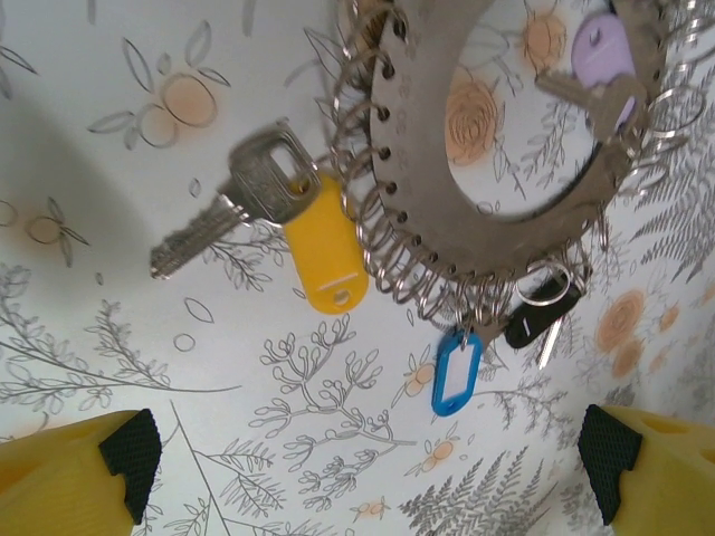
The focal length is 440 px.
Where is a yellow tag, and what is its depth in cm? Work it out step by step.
Pixel: (321, 237)
Edge pixels: (293, 255), (355, 234)
Size in pixels = √((355 − 293)² + (255 − 234)²) = 65 px
Physical size ≈ 2.1 cm
Distance from the camera = focal length × physical size ÷ size in pixels = 440 × 2.1 ÷ 65 = 14.2 cm
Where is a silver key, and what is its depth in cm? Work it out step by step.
Pixel: (259, 192)
Edge pixels: (151, 258), (308, 153)
Size in pixels = √((308 − 151)² + (258 − 153)²) = 189 px
Physical size ≈ 5.2 cm
Distance from the camera = focal length × physical size ÷ size in pixels = 440 × 5.2 ÷ 189 = 12.1 cm
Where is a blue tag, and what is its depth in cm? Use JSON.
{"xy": [445, 408], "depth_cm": 20.2}
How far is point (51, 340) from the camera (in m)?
0.11
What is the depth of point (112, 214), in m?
0.11
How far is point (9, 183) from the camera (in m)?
0.10
